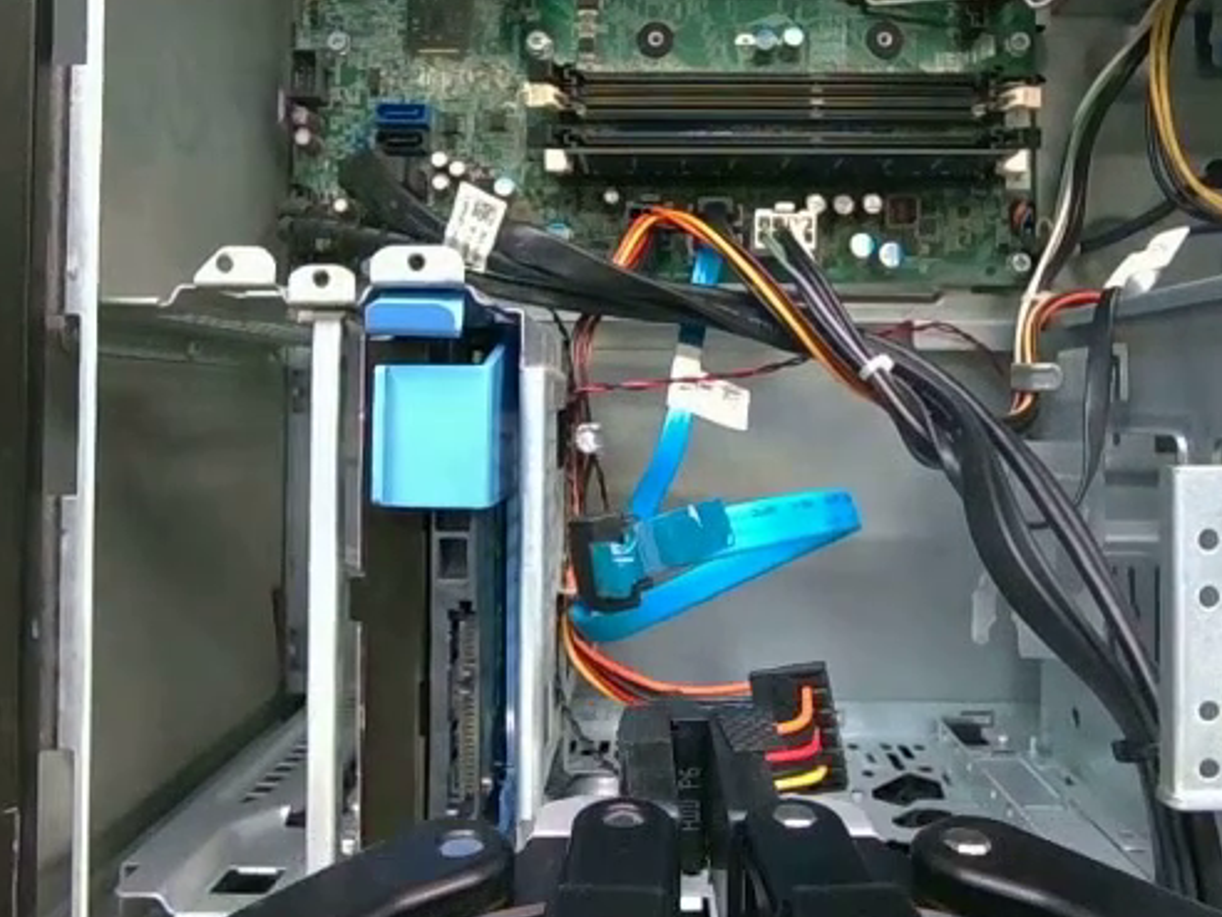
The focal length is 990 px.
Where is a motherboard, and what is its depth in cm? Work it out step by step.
Location: (609, 45)
Endpoints: (296, 29), (1036, 29)
Size in the image = 1036 − 296 = 740 px
Physical size ≈ 24.3 cm
Distance = focal length × physical size ÷ size in the image = 990 × 24.3 ÷ 740 = 32.5 cm
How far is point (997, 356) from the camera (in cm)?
32.4
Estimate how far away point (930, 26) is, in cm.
32.0
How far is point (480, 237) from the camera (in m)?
0.253
